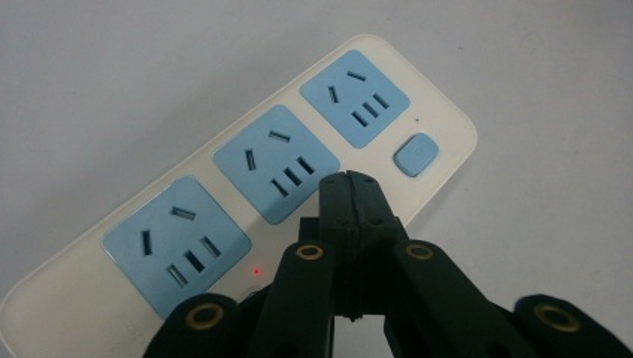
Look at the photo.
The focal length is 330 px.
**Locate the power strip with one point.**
<245, 179>

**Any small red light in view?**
yes

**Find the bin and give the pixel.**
not in the image

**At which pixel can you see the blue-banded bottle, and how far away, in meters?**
not found

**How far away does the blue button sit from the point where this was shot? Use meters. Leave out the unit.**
0.125

